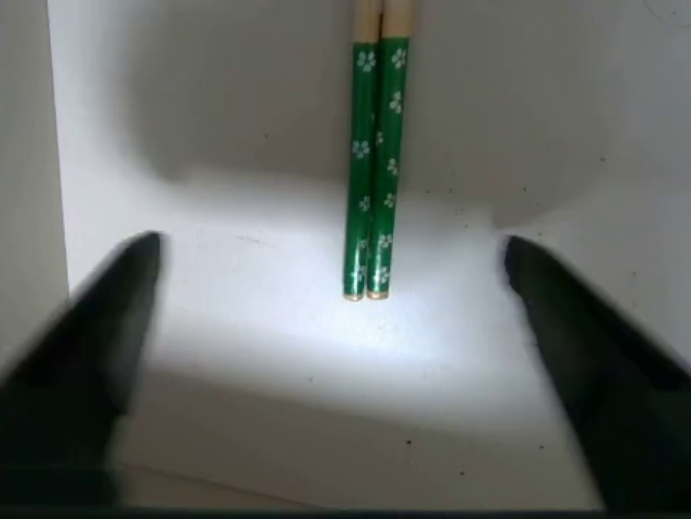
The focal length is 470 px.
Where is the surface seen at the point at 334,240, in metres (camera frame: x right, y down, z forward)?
(-0.004, -0.006, 0.150)

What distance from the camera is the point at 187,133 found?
13.6 centimetres

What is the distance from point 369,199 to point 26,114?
3.95 inches

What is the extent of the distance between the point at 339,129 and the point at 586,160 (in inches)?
2.67

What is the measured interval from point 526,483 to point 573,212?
0.364 ft

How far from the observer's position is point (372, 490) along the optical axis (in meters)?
0.198

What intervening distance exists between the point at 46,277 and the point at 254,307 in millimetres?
69

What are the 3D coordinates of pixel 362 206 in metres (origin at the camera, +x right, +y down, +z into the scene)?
(0.005, -0.016, 0.140)

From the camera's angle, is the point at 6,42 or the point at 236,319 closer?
the point at 6,42

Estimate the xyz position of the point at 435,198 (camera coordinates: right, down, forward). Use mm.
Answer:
(26, -18, 142)

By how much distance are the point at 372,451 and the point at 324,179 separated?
112 millimetres

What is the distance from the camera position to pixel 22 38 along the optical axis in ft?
0.383

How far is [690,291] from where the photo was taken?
0.149 meters

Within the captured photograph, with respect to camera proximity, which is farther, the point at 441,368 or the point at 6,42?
the point at 441,368

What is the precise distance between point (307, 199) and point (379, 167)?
2.4cm

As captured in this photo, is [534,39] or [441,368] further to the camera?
[441,368]

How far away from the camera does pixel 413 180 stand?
0.459 feet

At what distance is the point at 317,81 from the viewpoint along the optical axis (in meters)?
0.129

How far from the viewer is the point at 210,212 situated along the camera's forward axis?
0.481 ft

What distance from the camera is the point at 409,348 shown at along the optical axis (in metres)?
0.166

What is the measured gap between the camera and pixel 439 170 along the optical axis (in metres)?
0.138
